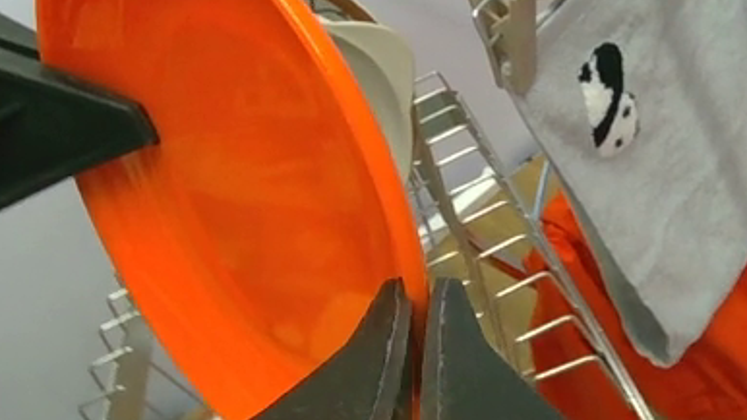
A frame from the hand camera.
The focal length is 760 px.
- the orange plate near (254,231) left-right relation to gripper: left
- the orange plate ahead of fingertips along the gripper's axis (inches): 2
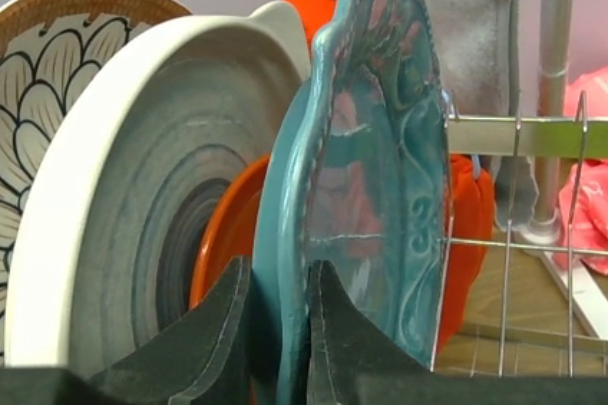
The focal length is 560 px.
- the orange plate near (230,231) left-right relation to gripper: left
